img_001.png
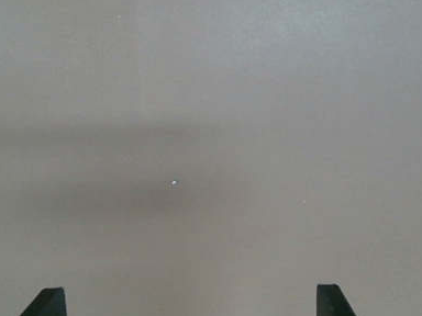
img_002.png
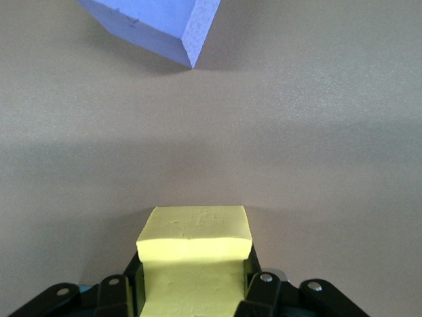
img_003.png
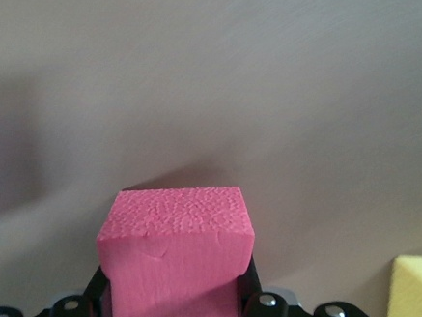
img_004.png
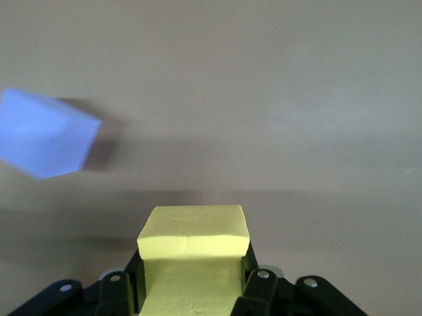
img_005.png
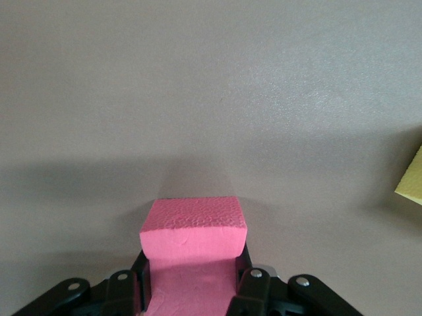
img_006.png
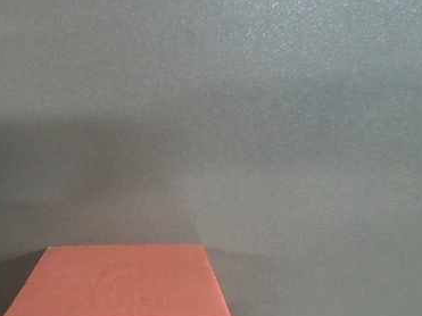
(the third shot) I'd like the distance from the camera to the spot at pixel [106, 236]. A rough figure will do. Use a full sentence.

The depth at the spot at pixel [106, 236] is 5 inches.

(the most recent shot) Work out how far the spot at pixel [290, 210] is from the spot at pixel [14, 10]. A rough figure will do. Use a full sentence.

The spot at pixel [290, 210] and the spot at pixel [14, 10] sit about 5 inches from each other.

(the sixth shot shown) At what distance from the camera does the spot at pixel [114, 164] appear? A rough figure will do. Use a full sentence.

The spot at pixel [114, 164] lies at roughly 6 inches from the camera.

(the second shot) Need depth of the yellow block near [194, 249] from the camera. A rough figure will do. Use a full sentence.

The yellow block near [194, 249] lies at roughly 5 inches from the camera.

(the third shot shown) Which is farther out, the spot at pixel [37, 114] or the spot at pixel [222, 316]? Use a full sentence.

Depth comparison of the spot at pixel [37, 114] and the spot at pixel [222, 316]: the farther is the spot at pixel [37, 114].

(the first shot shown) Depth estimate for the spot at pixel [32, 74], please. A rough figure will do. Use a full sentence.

The distance between the lens and the spot at pixel [32, 74] is 24 inches.

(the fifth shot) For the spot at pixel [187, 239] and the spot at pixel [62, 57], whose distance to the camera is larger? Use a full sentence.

Given the spot at pixel [187, 239] and the spot at pixel [62, 57], the farther one from the lens is the spot at pixel [62, 57].

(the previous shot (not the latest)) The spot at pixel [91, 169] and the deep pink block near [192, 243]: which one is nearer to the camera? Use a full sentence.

In the comparison between the spot at pixel [91, 169] and the deep pink block near [192, 243], the closer to the camera is the deep pink block near [192, 243].

